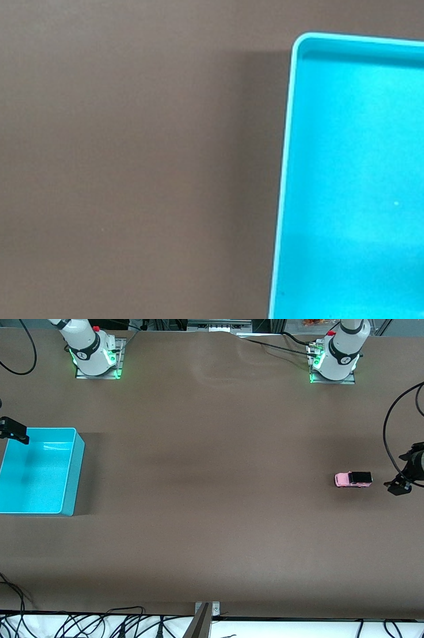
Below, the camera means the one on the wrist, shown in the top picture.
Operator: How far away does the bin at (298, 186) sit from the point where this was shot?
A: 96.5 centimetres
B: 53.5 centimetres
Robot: B: 53.5 centimetres
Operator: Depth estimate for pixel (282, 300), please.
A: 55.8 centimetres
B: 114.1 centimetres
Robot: A: 55.8 centimetres
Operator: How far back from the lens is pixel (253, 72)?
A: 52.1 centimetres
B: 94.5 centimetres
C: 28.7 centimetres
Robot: A: 52.1 centimetres
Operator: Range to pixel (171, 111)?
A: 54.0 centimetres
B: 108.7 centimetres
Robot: A: 54.0 centimetres
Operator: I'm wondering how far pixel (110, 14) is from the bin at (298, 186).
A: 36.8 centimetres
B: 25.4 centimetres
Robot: B: 25.4 centimetres
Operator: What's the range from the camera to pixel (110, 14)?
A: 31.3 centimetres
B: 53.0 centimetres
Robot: B: 53.0 centimetres
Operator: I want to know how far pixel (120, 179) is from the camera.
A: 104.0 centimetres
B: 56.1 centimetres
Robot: B: 56.1 centimetres
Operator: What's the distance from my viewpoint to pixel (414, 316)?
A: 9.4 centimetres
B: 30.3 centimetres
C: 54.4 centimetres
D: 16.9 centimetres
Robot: C: 54.4 centimetres
